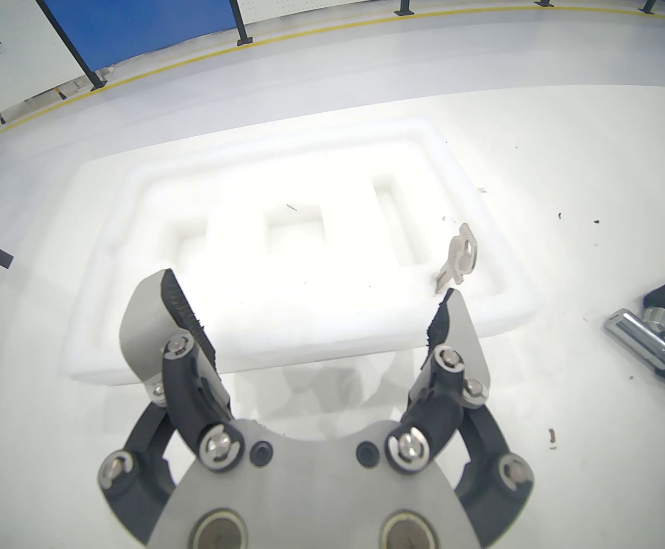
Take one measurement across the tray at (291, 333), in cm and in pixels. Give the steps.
True size ≈ 30.3 cm
Edge pixels: (86, 270), (491, 215)
Apparent size = √((491 - 86)² + (270 - 215)²) = 409 px
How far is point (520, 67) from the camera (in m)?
0.353
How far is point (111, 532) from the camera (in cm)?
13.7
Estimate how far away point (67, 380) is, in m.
0.187
